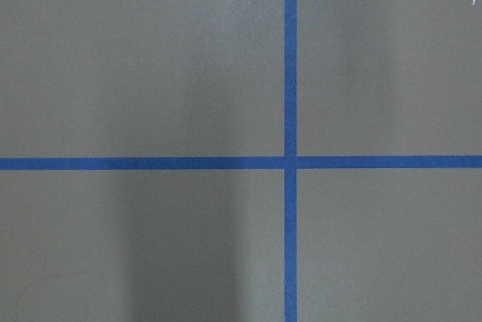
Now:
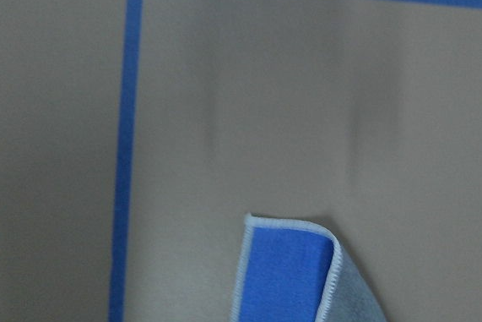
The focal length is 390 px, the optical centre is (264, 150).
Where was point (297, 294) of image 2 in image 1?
out of view
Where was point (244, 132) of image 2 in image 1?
[386, 287]
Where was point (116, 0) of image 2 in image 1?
[276, 189]
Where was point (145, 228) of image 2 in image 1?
out of view
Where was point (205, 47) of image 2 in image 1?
[349, 220]
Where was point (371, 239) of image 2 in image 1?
out of view
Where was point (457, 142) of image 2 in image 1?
out of view
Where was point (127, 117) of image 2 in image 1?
[289, 281]
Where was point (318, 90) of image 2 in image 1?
[447, 248]
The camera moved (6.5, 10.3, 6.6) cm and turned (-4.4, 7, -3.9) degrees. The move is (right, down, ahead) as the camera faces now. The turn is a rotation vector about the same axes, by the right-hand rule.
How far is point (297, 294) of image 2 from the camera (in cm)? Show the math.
In image 1: out of view, so can't triangulate
Estimated depth ≈ 27.3 cm
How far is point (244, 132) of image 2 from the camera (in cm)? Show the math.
In image 1: (386, 287)
Lens distortion: small
With the camera's turn undone = (386, 287) rotated by (4.4, -7, 3.9) degrees = (325, 257)
Shift in y = 257 - 132 = 125 px
Pixels from centre = 257 - 150 = 107 px
Depth = (focal length × move down - pixels from centre × move ahead) / shift = (390 × 10.3 - 107 × 6.6) / 125 = (4017 - 706.2) / 125 = 3310.8 / 125 = 26.5 cm
